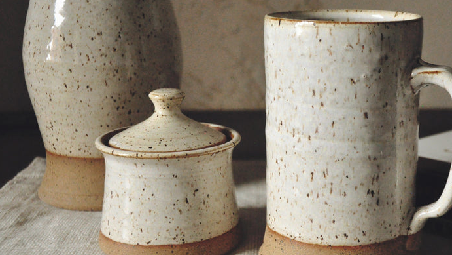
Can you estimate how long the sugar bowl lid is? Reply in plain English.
From one end to the other, the sugar bowl lid is roughly 6.6 cm.
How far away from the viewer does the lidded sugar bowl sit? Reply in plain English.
From the look of it, the lidded sugar bowl is 54.8 cm from the camera.
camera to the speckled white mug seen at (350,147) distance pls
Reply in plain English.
Looking through the camera, the speckled white mug seen at (350,147) is about 51.0 cm away.
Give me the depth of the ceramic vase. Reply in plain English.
Relative to the camera, the ceramic vase sits at a depth of 61.7 cm.
